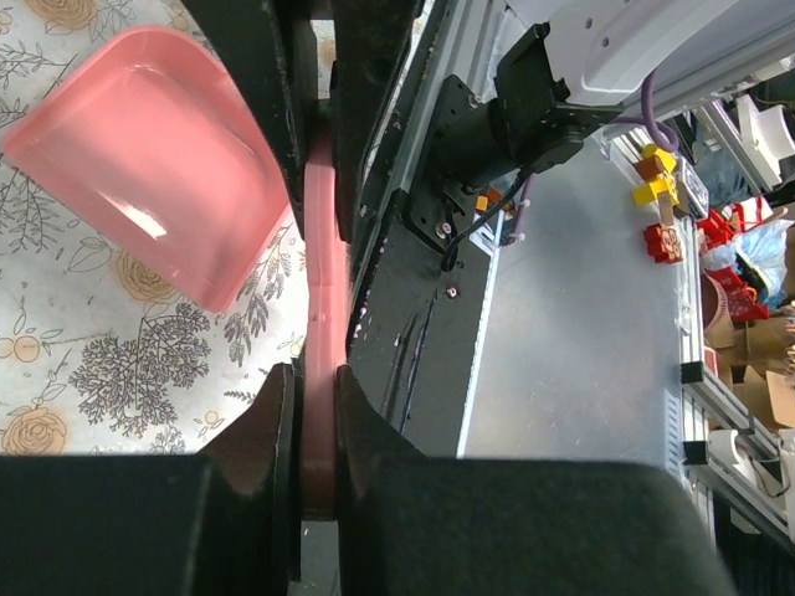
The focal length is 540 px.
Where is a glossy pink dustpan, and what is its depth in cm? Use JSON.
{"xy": [155, 162], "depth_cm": 32.3}
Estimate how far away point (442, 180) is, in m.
0.472
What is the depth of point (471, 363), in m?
0.446
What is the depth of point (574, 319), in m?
0.569
